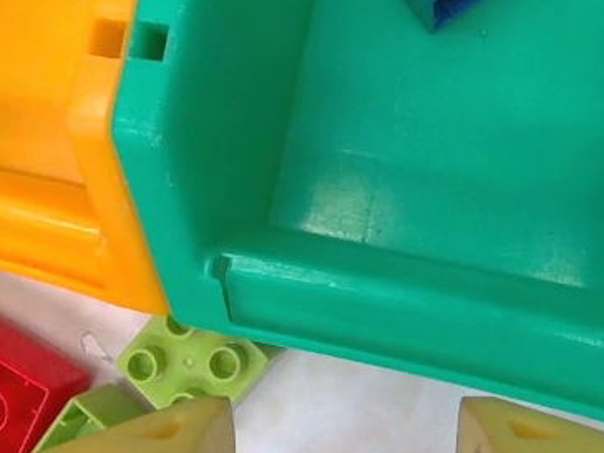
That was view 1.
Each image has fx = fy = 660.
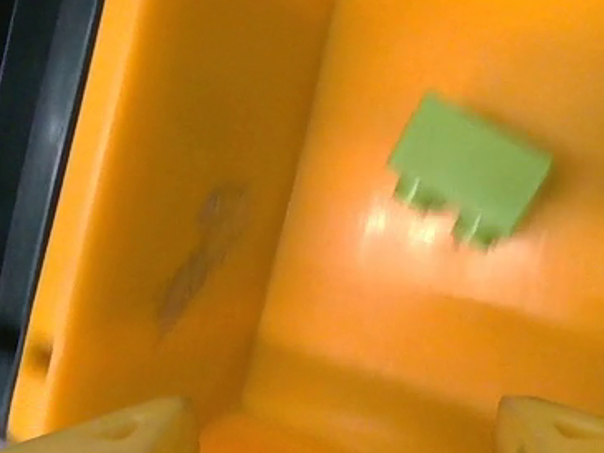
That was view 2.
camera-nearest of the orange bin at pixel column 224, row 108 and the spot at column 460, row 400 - The orange bin at pixel column 224, row 108
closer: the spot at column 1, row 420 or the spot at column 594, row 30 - The spot at column 1, row 420
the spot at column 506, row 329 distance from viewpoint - 165 millimetres
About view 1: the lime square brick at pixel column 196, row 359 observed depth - 176 millimetres
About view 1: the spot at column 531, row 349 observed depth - 135 millimetres
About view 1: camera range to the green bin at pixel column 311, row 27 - 185 millimetres
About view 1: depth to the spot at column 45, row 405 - 184 millimetres
